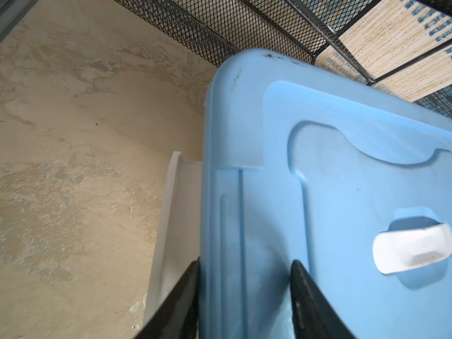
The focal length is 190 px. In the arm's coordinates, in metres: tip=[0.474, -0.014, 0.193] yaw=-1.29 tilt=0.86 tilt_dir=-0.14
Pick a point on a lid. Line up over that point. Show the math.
Lid: at (331, 164)
Going straight down, the gripper lands at: (244, 273)
Gap right in the image ~ 0.058 m
Gap up in the image ~ 0.057 m
Image right, in the arm's axes = (cos(yaw), sin(yaw)) = (cos(-1.29), sin(-1.29)) = (0.277, -0.961)
Image up, in the arm's axes = (-sin(yaw), cos(yaw)) = (0.961, 0.277)
Move = gap right * image right + gap up * image up = 0.058 * (0.277, -0.961) + 0.057 * (0.961, 0.277) = (0.071, -0.040) m
Target = tip + move = (0.474, -0.014) + (0.071, -0.040) = (0.545, -0.054) m
Distance to move = sqrt(0.071**2 + (-0.040)**2) = 0.081 m
Lined up before the move (within 0.02 m)? 0.081 >= 0.02, so no
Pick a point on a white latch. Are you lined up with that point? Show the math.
White latch: at (406, 250)
Going straight down, the gripper lands at: (244, 273)
Gap right in the image ~ 0.126 m
Gap up in the image ~ 0.005 m
Image right, in the arm's axes = (cos(yaw), sin(yaw)) = (cos(-1.29), sin(-1.29)) = (0.277, -0.961)
Image up, in the arm's axes = (-sin(yaw), cos(yaw)) = (0.961, 0.277)
Move = gap right * image right + gap up * image up = 0.126 * (0.277, -0.961) + 0.005 * (0.961, 0.277) = (0.040, -0.120) m
Target = tip + move = (0.474, -0.014) + (0.040, -0.120) = (0.514, -0.134) m
Distance to move = sqrt(0.040**2 + (-0.120)**2) = 0.126 m
Lined up (within 0.02 m)? 0.126 >= 0.02, so no
